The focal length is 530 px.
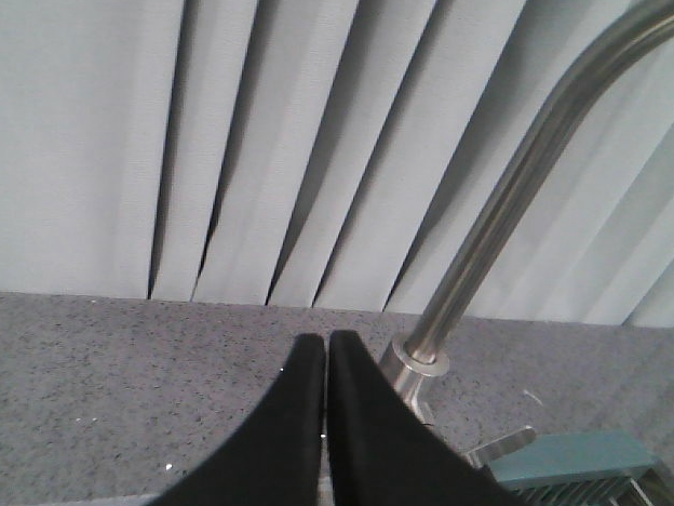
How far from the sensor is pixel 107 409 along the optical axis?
36.3 cm

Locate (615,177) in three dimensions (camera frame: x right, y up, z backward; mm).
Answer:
(274, 75, -538)

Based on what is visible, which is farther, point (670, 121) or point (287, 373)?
point (670, 121)

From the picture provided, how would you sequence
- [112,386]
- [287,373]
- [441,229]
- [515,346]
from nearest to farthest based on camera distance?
[287,373] → [112,386] → [441,229] → [515,346]

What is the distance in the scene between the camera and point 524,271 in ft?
1.946

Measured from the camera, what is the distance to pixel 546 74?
42.6 centimetres

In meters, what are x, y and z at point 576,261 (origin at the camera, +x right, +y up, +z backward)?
(0.263, -0.009, -0.601)

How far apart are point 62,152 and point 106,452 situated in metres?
0.200

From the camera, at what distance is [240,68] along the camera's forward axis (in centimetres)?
36.2

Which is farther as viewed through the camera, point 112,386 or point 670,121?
point 670,121

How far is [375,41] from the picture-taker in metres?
0.376

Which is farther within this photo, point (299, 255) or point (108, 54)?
point (299, 255)

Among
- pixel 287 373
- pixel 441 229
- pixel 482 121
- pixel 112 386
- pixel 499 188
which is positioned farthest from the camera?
pixel 441 229

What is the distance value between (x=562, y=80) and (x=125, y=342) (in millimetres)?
346

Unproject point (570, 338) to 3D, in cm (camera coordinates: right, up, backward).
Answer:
(27.6, -10.1, -65.1)

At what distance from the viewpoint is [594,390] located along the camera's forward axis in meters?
0.582

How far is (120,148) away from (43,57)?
0.072 meters

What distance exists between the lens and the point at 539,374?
0.570 metres

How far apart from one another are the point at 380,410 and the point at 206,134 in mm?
335

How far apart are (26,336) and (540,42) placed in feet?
1.454

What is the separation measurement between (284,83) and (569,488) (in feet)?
1.397

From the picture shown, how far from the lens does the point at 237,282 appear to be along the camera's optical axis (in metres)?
0.475

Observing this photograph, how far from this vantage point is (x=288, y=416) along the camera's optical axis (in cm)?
8.0
